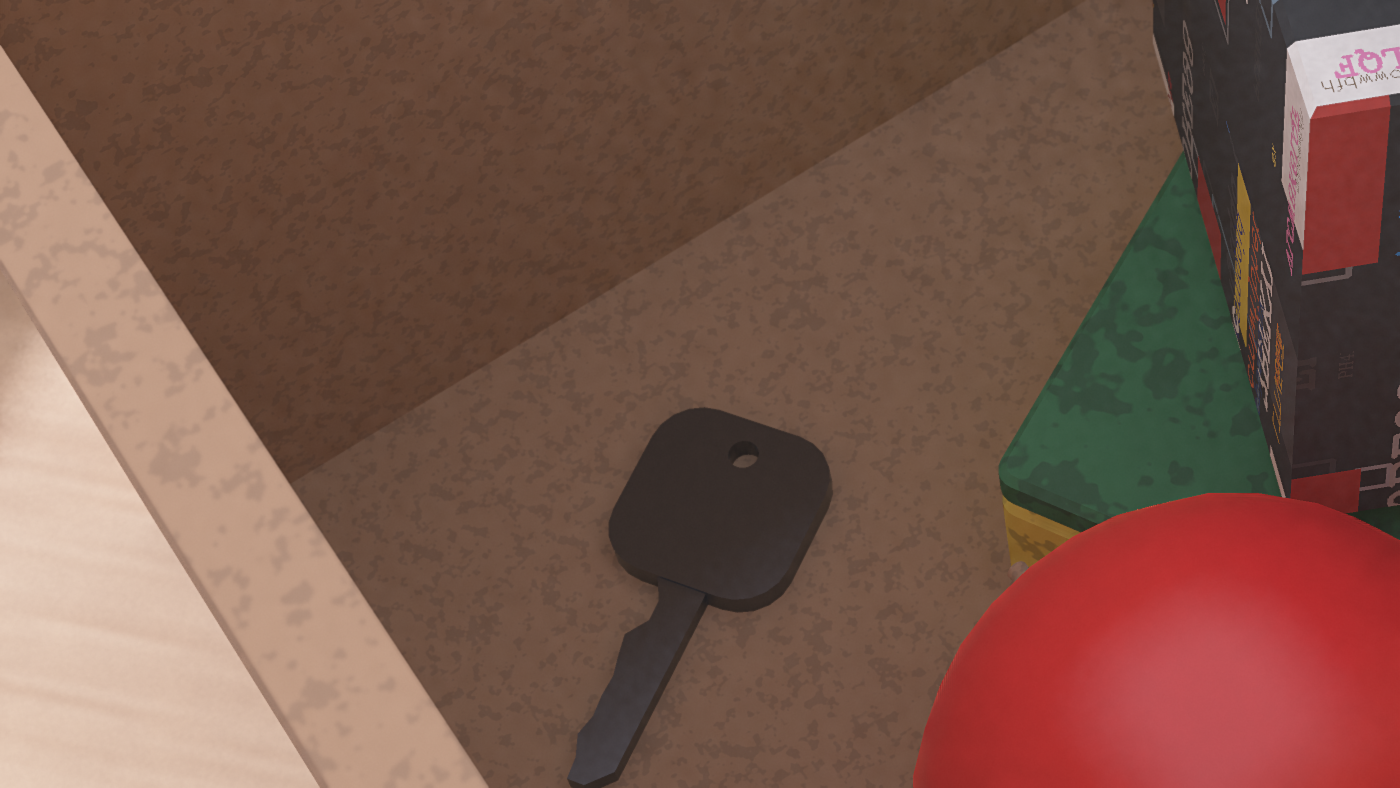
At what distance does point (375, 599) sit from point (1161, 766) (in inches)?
5.34

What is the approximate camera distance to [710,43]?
397 mm

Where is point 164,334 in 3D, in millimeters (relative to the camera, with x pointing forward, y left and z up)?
(224, 38, 4)

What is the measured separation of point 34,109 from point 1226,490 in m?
0.17

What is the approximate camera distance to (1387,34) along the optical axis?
301mm

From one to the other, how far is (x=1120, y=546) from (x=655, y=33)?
0.347 feet

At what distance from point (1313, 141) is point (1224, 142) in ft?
0.17

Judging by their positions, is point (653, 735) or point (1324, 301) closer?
point (1324, 301)

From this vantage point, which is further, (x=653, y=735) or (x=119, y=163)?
(x=653, y=735)

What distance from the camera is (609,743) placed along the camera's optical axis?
38.4 centimetres

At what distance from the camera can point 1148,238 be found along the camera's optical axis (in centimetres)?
38.2

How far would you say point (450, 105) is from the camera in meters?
0.38

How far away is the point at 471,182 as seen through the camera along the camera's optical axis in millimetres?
390

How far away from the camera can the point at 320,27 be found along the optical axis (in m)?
0.35

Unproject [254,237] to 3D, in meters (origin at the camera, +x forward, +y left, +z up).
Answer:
(0.375, 0.054, 0.019)

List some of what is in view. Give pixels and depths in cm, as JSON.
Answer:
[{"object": "key", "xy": [699, 555], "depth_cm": 39.6}]

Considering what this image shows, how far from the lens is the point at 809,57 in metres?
0.41

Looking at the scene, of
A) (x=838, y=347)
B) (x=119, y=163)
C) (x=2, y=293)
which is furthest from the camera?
(x=2, y=293)
